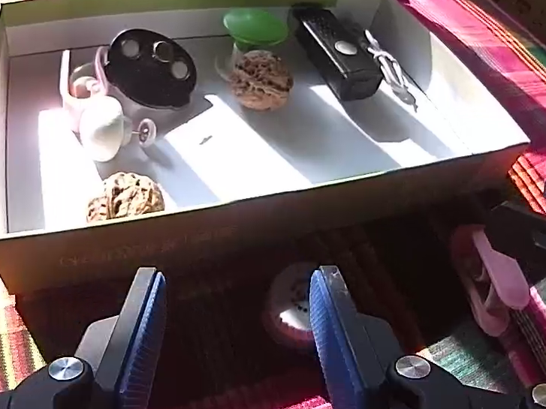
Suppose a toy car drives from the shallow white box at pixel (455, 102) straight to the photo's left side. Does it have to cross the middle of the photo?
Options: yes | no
yes

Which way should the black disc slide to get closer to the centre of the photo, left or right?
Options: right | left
right

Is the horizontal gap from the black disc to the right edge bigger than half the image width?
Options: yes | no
yes

